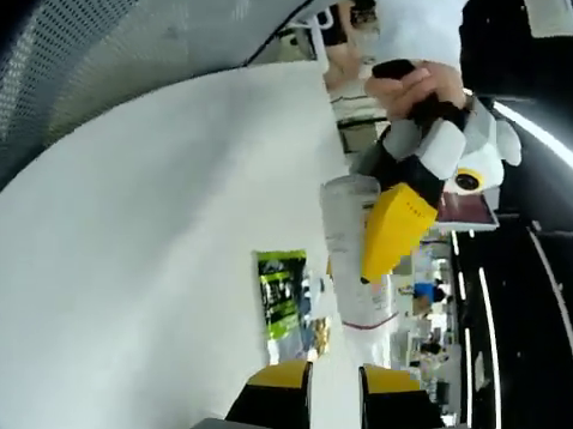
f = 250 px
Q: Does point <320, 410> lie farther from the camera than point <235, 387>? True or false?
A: True.
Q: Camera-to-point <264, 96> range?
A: Approximately 0.29 m.
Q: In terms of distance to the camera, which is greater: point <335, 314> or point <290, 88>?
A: Point <335, 314>.
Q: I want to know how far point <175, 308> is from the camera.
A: Approximately 0.17 m.
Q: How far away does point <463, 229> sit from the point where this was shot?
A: Approximately 0.54 m.
